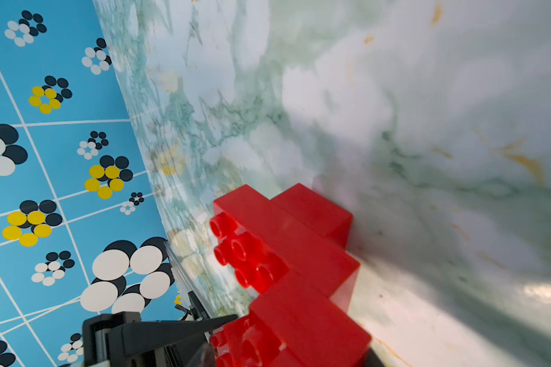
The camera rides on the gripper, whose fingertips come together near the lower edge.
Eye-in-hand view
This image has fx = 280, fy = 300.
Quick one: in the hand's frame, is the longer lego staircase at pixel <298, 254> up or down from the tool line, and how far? Up by 1.0in
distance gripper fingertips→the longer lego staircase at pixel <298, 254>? Around 1.3in
